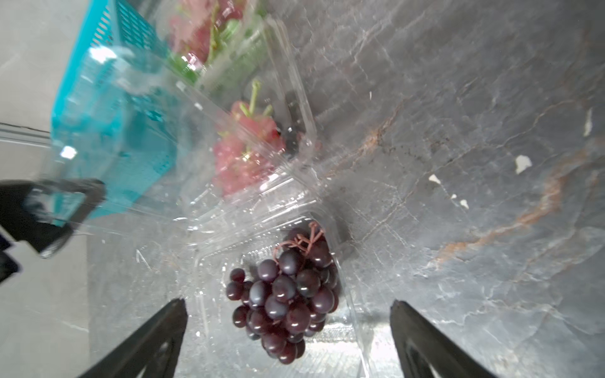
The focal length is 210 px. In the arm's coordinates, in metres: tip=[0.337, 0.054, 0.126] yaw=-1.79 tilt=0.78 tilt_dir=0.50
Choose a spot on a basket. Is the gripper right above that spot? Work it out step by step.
Basket: pixel (352, 311)
Where the gripper would land: (363, 260)
Gap right in the image ≈ -0.010 m
Gap up in the image ≈ -0.042 m
Image right, in the arm's axes = (cos(yaw), sin(yaw)) = (cos(-1.79), sin(-1.79)) = (-0.217, -0.976)
Image up, in the arm's axes = (-sin(yaw), cos(yaw)) = (0.976, -0.217)
Move = gap right × image right + gap up × image up = -0.010 × (-0.217, -0.976) + (-0.042) × (0.976, -0.217) = (-0.039, 0.019) m
Target = tip + move = (0.337, 0.054) + (-0.039, 0.019) = (0.298, 0.073) m
Length of the move = √((-0.039)² + 0.019²) = 0.043 m
Lined up (within 0.02 m)? 0.043 ≥ 0.02, so no
